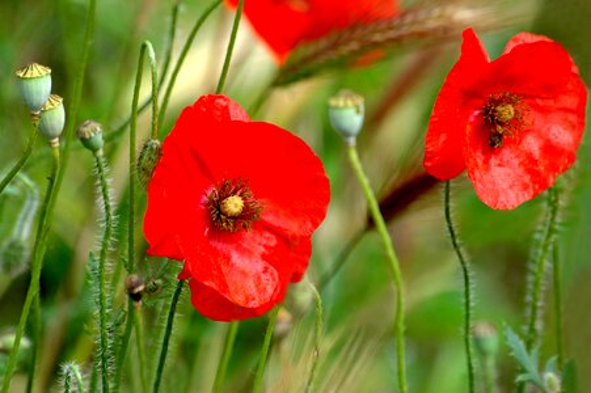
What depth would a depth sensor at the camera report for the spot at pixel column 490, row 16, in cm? 69.5
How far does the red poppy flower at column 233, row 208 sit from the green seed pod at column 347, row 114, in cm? 5.0
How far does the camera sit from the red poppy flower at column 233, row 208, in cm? 54.7
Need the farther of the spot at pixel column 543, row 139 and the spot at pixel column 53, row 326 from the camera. spot at pixel column 53, row 326
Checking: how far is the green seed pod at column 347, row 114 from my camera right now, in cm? 52.0
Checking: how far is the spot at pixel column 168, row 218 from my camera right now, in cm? 52.3
